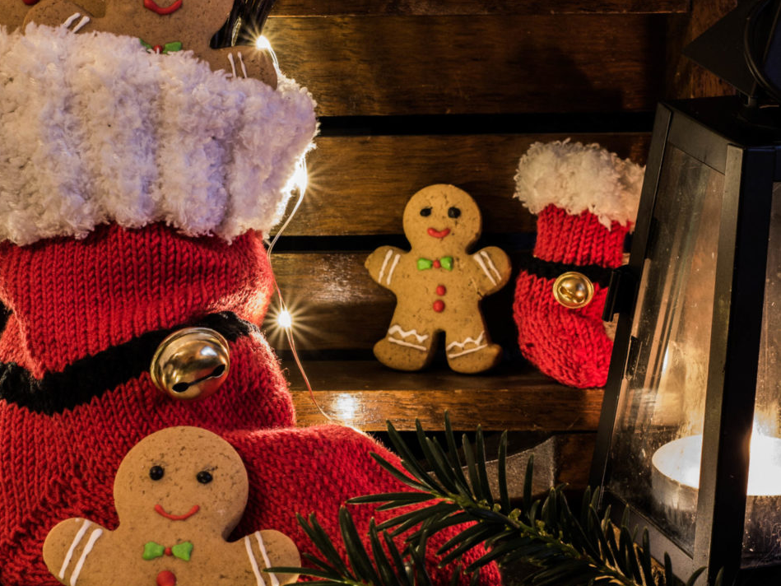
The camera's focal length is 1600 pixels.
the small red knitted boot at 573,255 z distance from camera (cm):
64
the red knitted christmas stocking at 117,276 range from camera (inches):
21
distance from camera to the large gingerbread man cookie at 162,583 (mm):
499
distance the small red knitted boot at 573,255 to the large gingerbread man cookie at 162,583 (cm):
23
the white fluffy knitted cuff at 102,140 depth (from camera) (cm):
53
